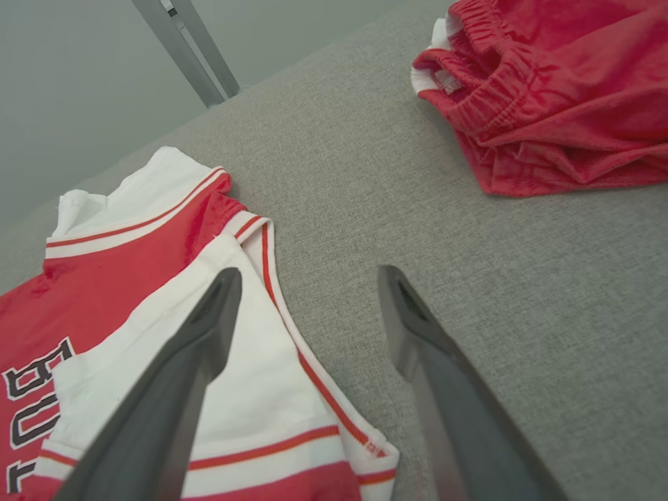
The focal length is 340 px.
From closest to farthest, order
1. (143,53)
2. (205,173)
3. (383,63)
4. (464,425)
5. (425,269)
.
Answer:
(464,425) → (425,269) → (205,173) → (383,63) → (143,53)

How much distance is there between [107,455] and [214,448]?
99 millimetres

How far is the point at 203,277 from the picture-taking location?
0.191 m

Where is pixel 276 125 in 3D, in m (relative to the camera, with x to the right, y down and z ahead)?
(-0.047, -0.103, 0.279)

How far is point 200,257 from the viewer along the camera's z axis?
0.648ft

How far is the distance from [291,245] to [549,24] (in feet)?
0.649

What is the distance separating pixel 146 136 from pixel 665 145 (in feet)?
2.424

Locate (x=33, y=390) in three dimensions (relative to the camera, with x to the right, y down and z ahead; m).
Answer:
(-0.191, 0.090, 0.197)

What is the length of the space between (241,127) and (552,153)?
23.6 cm

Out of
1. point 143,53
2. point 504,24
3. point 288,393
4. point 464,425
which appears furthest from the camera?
point 143,53

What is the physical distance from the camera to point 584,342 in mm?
136

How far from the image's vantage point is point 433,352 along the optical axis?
3.01 inches

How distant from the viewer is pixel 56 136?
0.598 metres

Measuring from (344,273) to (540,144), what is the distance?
4.05 inches

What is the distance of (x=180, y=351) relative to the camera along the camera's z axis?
0.073 meters

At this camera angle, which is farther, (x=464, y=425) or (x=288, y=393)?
(x=288, y=393)

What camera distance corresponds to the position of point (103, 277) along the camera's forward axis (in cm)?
22.3

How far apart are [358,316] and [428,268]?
0.040 meters

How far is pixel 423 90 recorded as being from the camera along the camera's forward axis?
213 mm

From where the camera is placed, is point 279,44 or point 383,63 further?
point 279,44

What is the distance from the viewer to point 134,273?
21.5 centimetres

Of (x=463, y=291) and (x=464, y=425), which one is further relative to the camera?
(x=463, y=291)

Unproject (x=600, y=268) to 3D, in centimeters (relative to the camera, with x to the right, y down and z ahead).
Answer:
(10.6, 0.7, 14.7)
